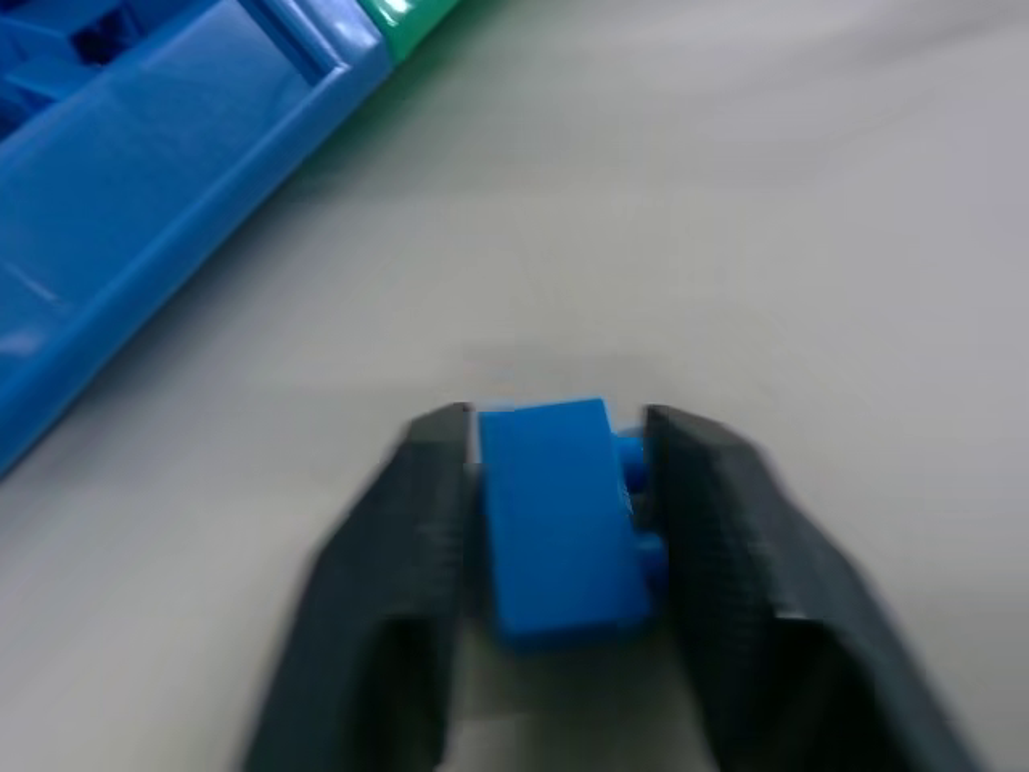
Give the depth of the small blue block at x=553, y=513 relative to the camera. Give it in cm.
8.2 cm
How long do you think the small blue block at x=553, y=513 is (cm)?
3.1 cm
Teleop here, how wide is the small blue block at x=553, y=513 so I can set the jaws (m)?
0.019 m
